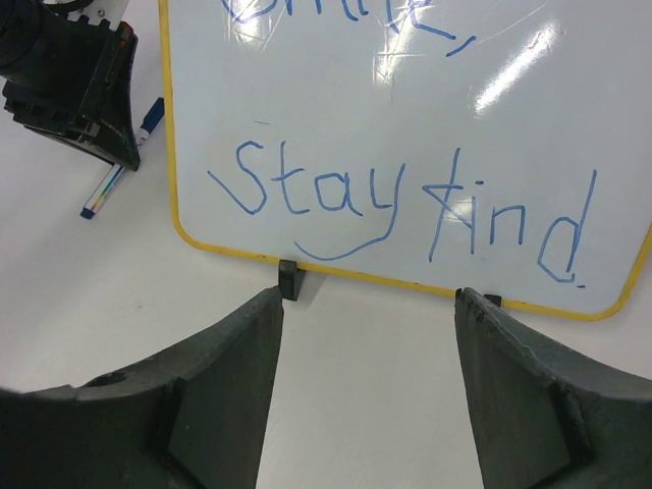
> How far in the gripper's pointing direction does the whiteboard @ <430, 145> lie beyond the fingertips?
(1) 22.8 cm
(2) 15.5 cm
(2)
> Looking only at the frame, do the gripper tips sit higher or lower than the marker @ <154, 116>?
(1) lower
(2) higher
(1)
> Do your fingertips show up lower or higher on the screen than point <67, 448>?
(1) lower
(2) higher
(2)
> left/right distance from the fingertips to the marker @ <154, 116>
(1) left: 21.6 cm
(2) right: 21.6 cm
(1)
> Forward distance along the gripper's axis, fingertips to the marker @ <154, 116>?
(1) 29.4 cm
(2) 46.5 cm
(1)
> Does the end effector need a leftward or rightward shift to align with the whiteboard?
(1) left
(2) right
(2)
